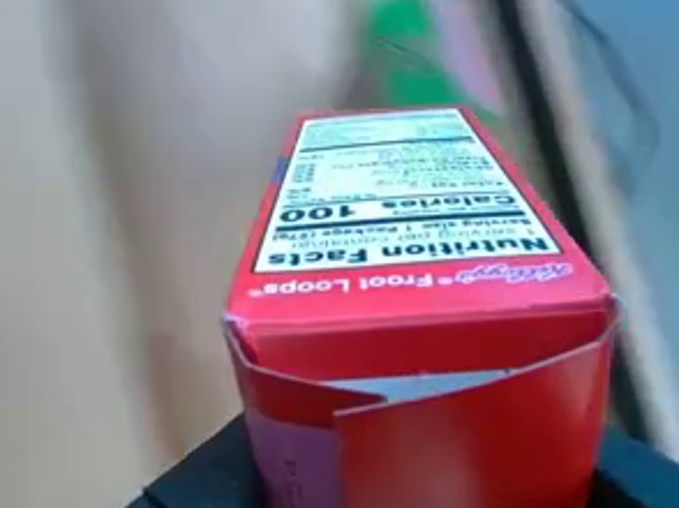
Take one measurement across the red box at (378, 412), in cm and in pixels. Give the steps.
True size ~ 3.8 cm
Edges: (245, 412), (606, 412)
Size in the image = 606 - 245 = 361 px
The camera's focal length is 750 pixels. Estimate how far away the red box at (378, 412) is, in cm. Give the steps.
Distance = focal length * true size / size in the image = 750 * 3.8 / 361 = 7.9 cm
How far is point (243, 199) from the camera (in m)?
0.448
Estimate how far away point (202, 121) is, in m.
0.452
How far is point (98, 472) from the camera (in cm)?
27.8
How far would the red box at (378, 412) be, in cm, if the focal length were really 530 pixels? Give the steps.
Distance = focal length * true size / size in the image = 530 * 3.8 / 361 = 5.6 cm
